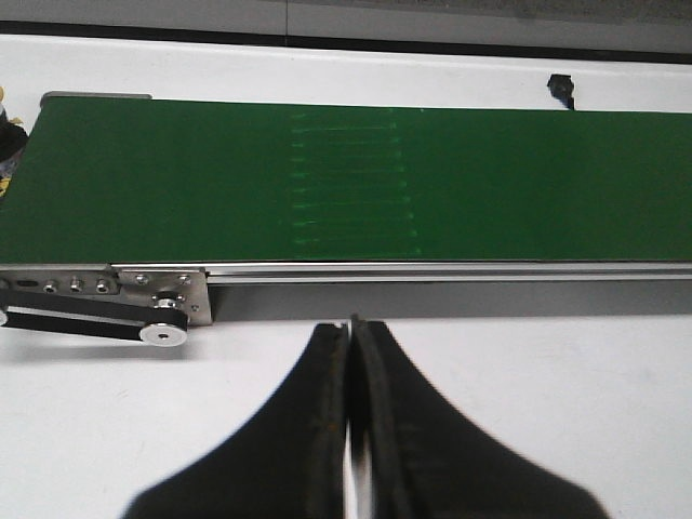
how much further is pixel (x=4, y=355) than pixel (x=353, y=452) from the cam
Pixel (x=4, y=355) sits 227 mm further back.

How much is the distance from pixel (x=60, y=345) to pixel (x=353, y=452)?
They're about 301 mm apart.

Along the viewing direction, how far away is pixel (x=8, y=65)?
It's 512 mm away.

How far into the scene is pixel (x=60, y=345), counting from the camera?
Somewhere near 349 mm.

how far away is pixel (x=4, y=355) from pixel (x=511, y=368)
~334 mm

